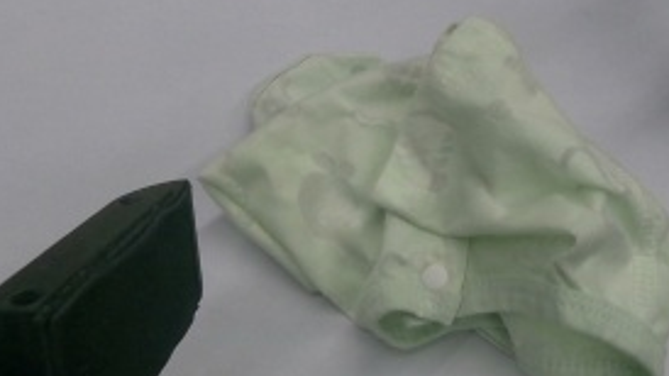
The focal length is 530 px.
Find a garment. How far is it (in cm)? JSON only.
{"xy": [457, 206], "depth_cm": 18.7}
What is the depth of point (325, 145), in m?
0.209
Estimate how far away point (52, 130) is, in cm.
22.7
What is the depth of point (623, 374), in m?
0.169
